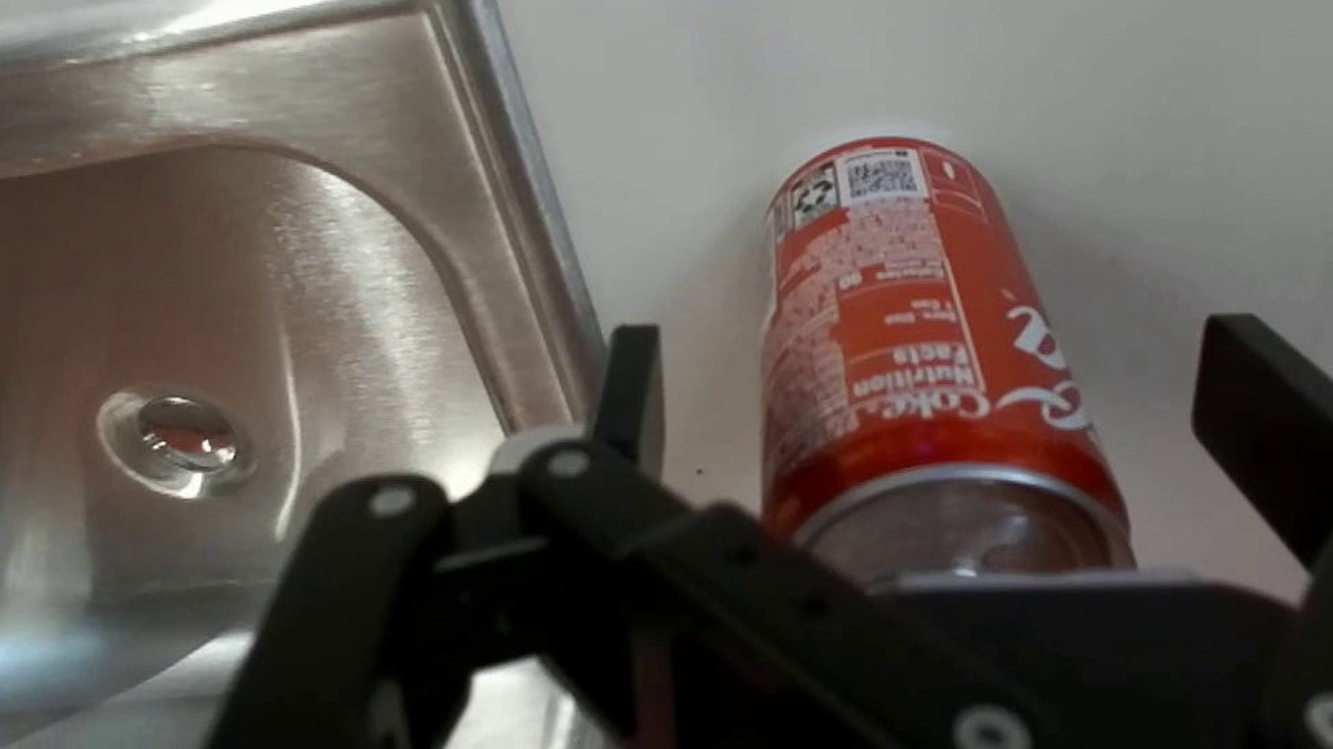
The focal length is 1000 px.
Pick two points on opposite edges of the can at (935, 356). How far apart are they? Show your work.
Actual size ≈ 4.9 cm
Edges: (761, 370), (1060, 347)
Size in the image = √((1060 − 761)² + (370 − 347)²) = 300 px
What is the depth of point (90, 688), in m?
0.454
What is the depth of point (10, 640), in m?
0.463
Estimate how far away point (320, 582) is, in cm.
9.6
